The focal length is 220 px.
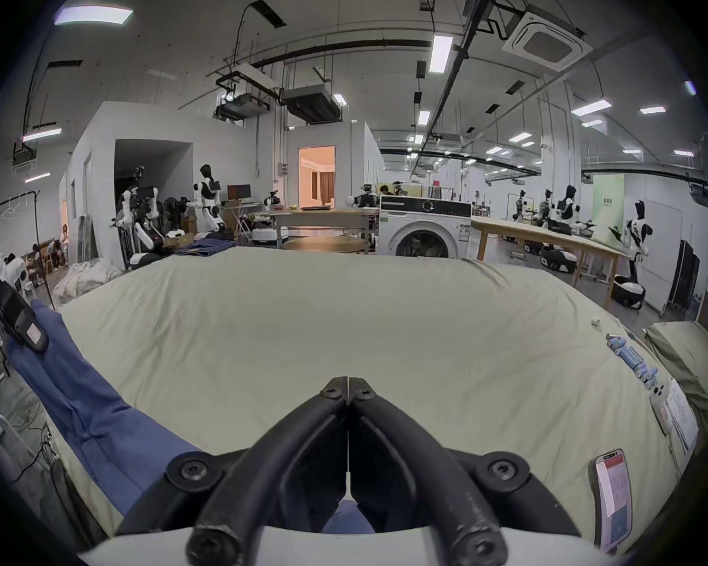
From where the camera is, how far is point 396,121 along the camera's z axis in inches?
267.11

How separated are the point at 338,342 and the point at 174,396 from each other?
286 millimetres

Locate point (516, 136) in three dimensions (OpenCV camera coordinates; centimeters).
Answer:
(528.8, -469.3, 486.2)

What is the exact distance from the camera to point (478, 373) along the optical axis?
30.2cm

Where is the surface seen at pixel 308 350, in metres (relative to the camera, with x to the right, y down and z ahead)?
(-0.076, 0.114, 0.361)

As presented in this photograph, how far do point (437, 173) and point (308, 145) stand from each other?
437.8 centimetres

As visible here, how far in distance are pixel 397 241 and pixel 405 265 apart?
582 mm

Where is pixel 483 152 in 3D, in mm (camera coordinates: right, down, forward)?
(4803, -4786, 6398)

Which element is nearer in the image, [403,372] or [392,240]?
[403,372]

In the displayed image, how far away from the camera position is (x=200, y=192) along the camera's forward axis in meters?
2.907

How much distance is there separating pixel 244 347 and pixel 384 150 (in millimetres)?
8508

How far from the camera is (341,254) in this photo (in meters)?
1.001

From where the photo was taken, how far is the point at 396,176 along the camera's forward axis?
24.172 feet

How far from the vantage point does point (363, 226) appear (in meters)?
1.616

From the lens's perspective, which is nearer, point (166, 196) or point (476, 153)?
point (166, 196)

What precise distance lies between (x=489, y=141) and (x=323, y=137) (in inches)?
236.60

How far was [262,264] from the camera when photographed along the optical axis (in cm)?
81.6

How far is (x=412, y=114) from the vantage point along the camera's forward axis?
6.435m

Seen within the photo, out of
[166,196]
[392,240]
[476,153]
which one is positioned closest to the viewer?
[392,240]

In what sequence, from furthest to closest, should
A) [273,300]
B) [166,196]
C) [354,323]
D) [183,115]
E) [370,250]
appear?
1. [166,196]
2. [183,115]
3. [370,250]
4. [273,300]
5. [354,323]

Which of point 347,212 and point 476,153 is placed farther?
point 476,153

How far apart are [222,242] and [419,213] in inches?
45.54

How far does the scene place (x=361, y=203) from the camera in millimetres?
2680
